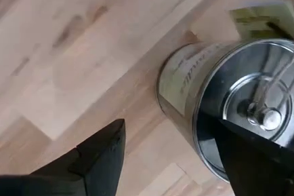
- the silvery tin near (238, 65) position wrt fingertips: right: 3 centimetres, up: 3 centimetres and forward: 0 centimetres
